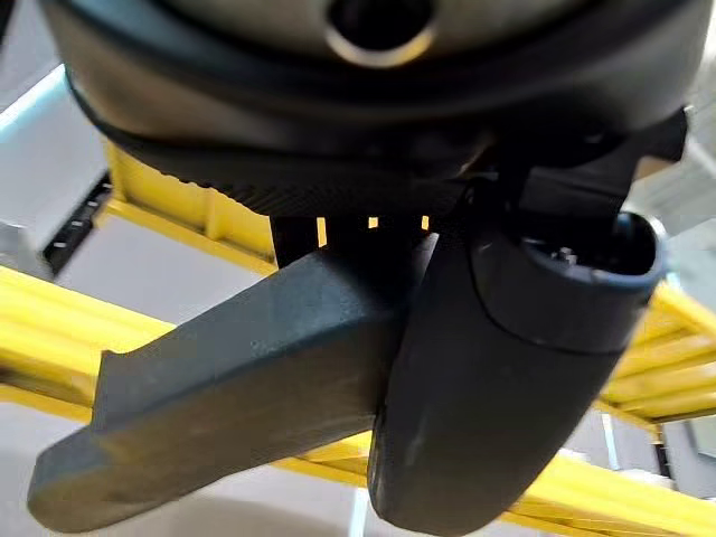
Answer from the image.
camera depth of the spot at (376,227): 8.9 centimetres.
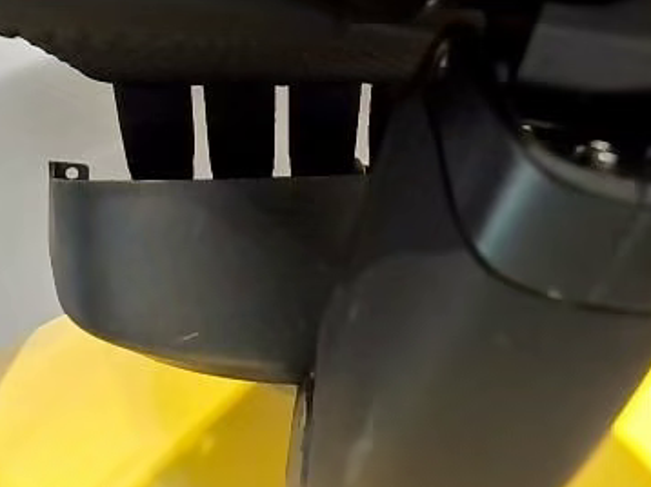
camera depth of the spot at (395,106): 6.5 centimetres.
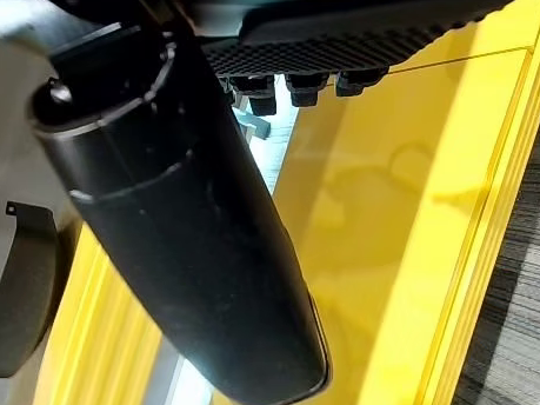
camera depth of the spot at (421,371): 36.8 centimetres.
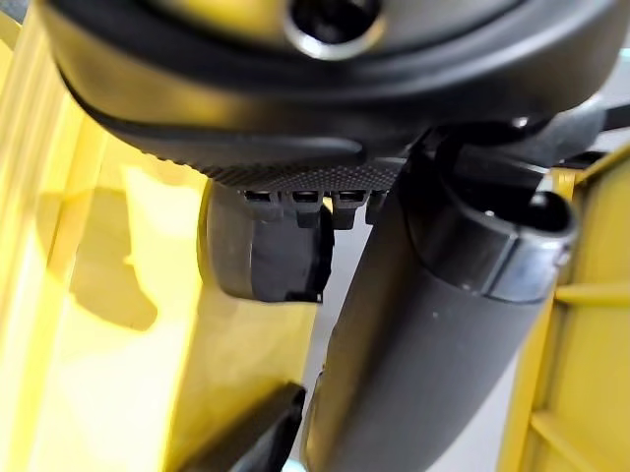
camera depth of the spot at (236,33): 3.9 centimetres.
